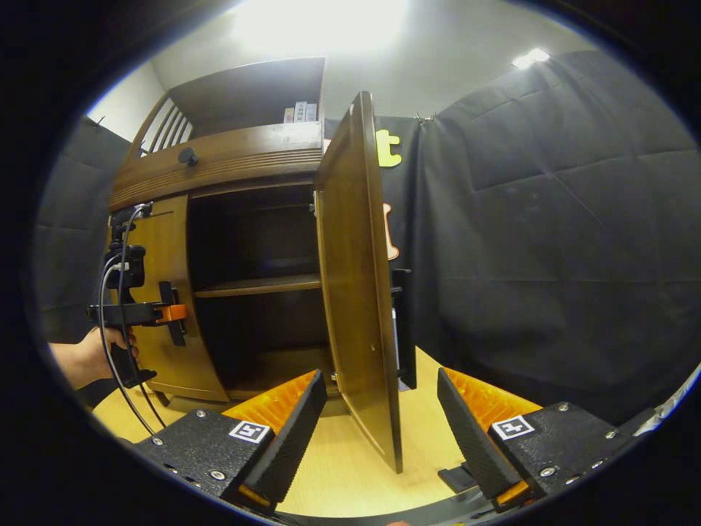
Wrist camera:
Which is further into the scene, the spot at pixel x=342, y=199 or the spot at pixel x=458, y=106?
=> spot at pixel x=458, y=106
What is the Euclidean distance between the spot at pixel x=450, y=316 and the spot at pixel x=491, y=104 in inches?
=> 40.8
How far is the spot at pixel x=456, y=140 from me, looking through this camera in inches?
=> 32.3
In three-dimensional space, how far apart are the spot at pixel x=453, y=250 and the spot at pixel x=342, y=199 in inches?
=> 29.0
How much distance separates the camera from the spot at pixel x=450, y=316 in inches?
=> 34.0
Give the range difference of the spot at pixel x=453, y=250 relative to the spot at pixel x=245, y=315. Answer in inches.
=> 5.4
